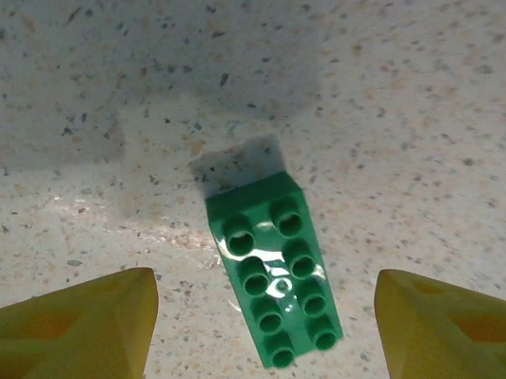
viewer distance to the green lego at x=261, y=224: 4.6 in
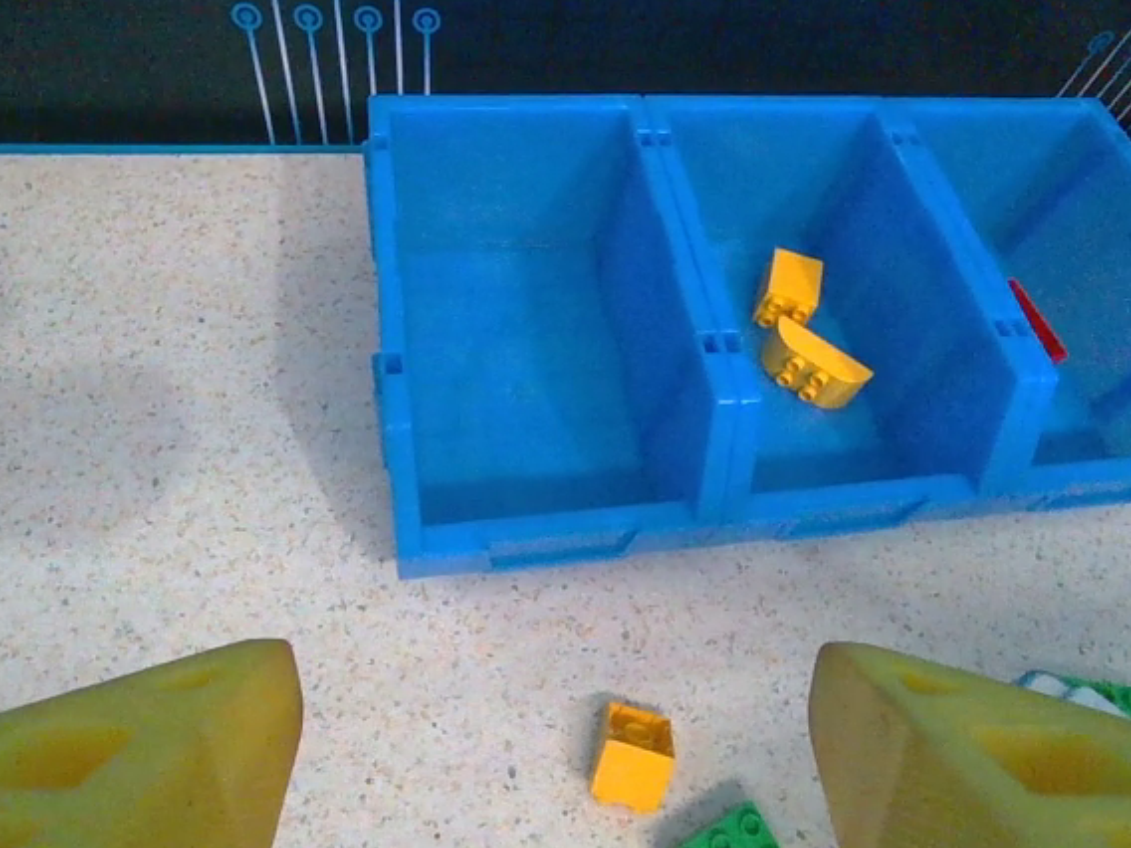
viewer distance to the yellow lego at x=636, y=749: 13.2 in
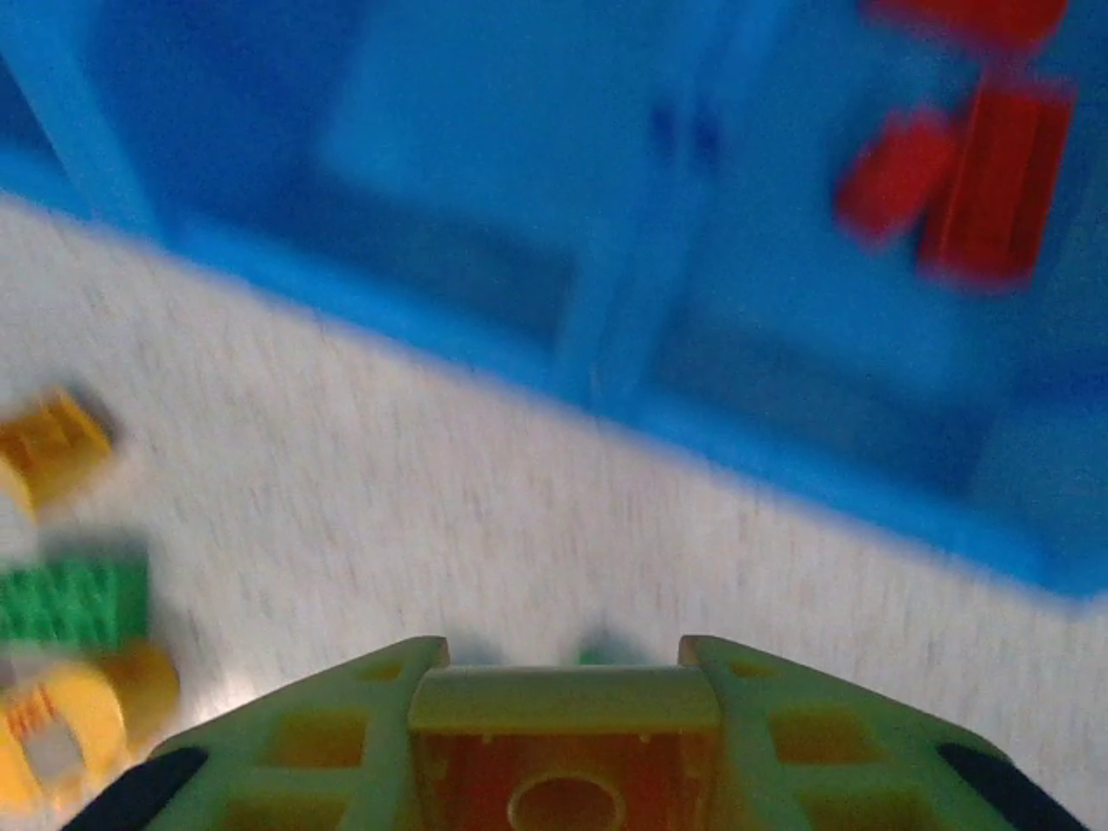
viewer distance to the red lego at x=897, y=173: 8.8 in
